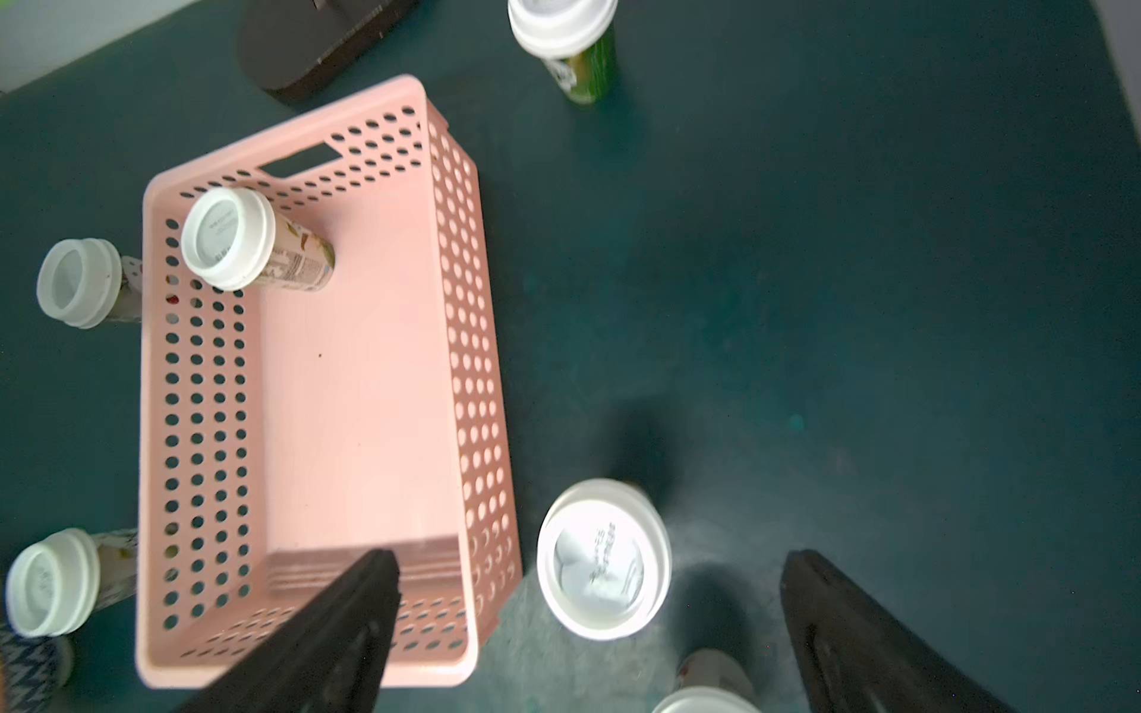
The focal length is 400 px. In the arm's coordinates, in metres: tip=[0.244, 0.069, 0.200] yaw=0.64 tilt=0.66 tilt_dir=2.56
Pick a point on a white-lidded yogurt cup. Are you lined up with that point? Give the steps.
White-lidded yogurt cup: pixel (604, 565)
Going straight down, the gripper lands at: (654, 472)
Gap right in the image ≈ -0.020 m
Gap up in the image ≈ -0.035 m
Image right, in the arm's axes = (cos(yaw), sin(yaw)) = (cos(0.64), sin(0.64)) = (0.802, 0.597)
Image up, in the arm's axes = (-sin(yaw), cos(yaw)) = (-0.597, 0.802)
Move = gap right × image right + gap up × image up = -0.020 × (0.802, 0.597) + (-0.035) × (-0.597, 0.802) = (0.005, -0.040) m
Goal = tip + move = (0.244, 0.069) + (0.005, -0.040) = (0.249, 0.029) m
Distance to move = √(0.005² + (-0.040)²) = 0.040 m
Lined up (within 0.02 m)? 0.040 ≥ 0.02, so no
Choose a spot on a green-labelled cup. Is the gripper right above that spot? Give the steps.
Green-labelled cup: pixel (564, 31)
Going straight down, the gripper lands at: (654, 472)
Gap right in the image ≈ -0.046 m
Gap up in the image ≈ 0.260 m
Image right, in the arm's axes = (cos(yaw), sin(yaw)) = (cos(0.64), sin(0.64)) = (0.802, 0.597)
Image up, in the arm's axes = (-sin(yaw), cos(yaw)) = (-0.597, 0.802)
Move = gap right × image right + gap up × image up = -0.046 × (0.802, 0.597) + 0.260 × (-0.597, 0.802) = (-0.192, 0.181) m
Goal = tip + move = (0.244, 0.069) + (-0.192, 0.181) = (0.052, 0.250) m
Distance to move = √((-0.192)² + 0.181²) = 0.264 m
Lined up (within 0.02 m)? 0.264 ≥ 0.02, so no
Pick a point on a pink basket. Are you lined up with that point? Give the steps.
Pink basket: pixel (327, 429)
Going straight down, the gripper lands at: (654, 472)
Gap right in the image ≈ -0.280 m
Gap up in the image ≈ 0.021 m
Image right, in the arm's axes = (cos(yaw), sin(yaw)) = (cos(0.64), sin(0.64)) = (0.802, 0.597)
Image up, in the arm's axes = (-sin(yaw), cos(yaw)) = (-0.597, 0.802)
Move = gap right × image right + gap up × image up = -0.280 × (0.802, 0.597) + 0.021 × (-0.597, 0.802) = (-0.237, -0.150) m
Goal = tip + move = (0.244, 0.069) + (-0.237, -0.150) = (0.007, -0.081) m
Distance to move = √((-0.237)² + (-0.150)²) = 0.280 m
Lined up (within 0.02 m)? 0.280 ≥ 0.02, so no
